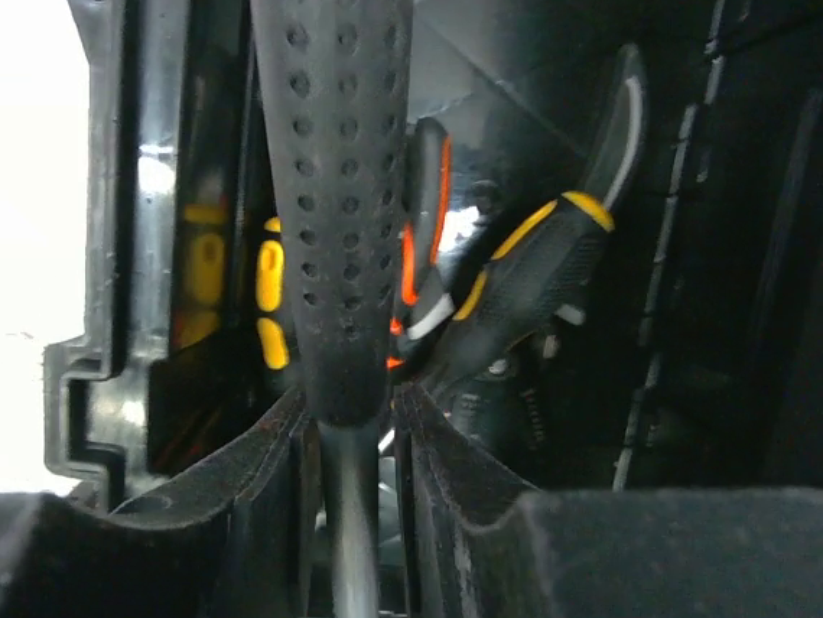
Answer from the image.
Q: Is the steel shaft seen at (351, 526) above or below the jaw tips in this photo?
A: below
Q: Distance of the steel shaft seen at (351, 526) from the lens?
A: 120 millimeters
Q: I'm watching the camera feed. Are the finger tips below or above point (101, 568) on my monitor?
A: above
